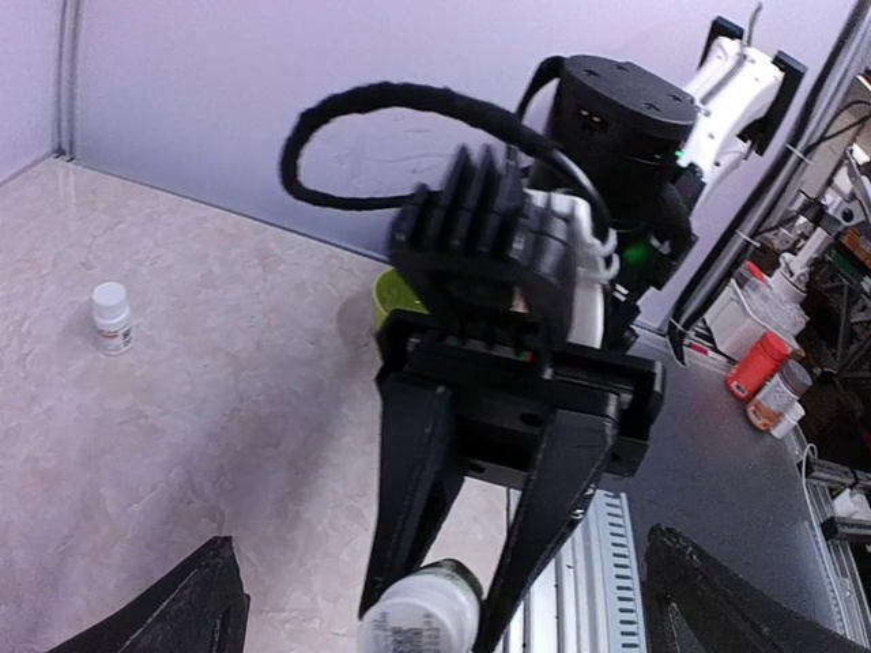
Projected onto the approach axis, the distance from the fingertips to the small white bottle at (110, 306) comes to 23.5 centimetres.
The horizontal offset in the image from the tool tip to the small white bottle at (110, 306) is 25.9 centimetres left.
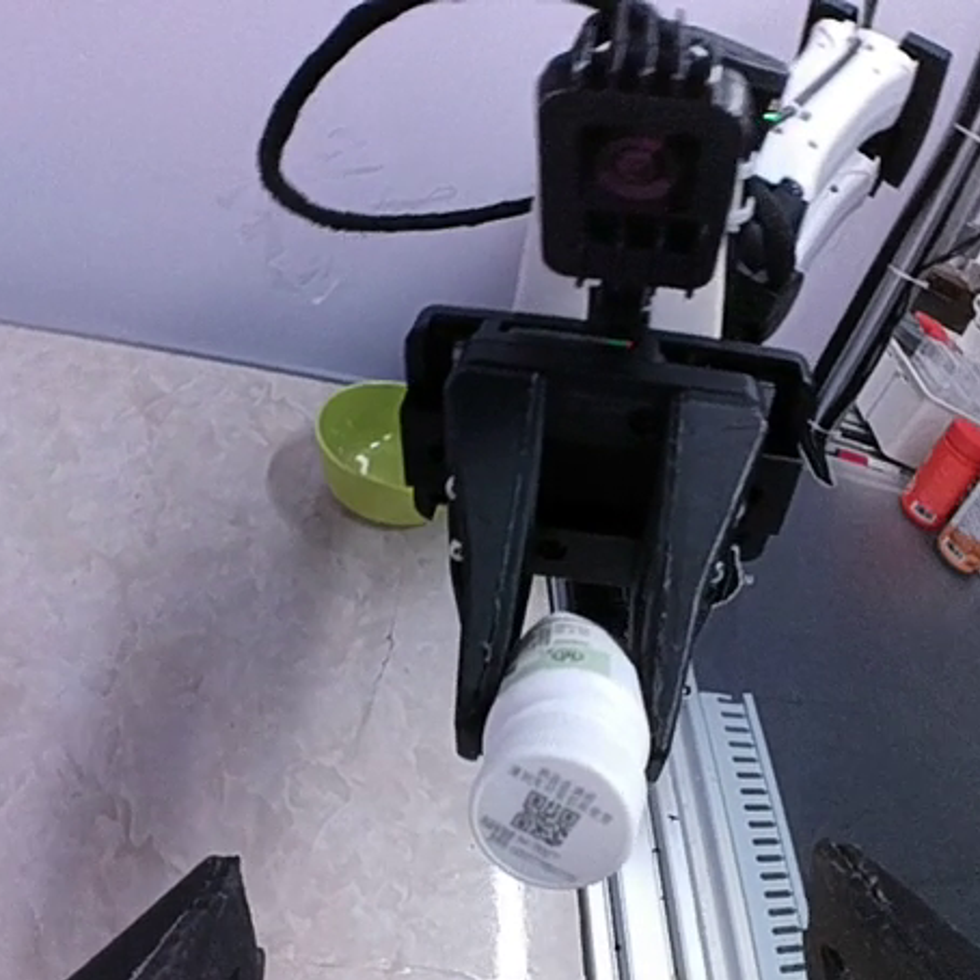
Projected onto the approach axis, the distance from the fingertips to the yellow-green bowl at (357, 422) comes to 41.9 centimetres.
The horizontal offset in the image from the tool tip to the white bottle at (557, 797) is 0.4 centimetres right.
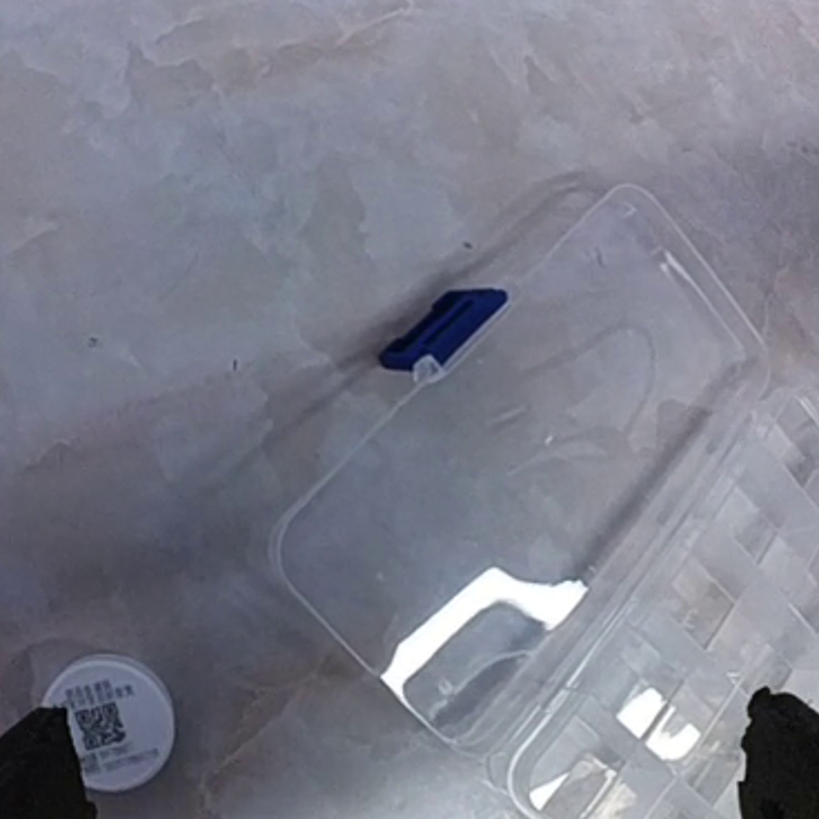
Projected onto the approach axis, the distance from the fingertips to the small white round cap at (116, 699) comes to 2.7 centimetres.
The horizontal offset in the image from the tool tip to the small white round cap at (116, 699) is 5.4 centimetres left.
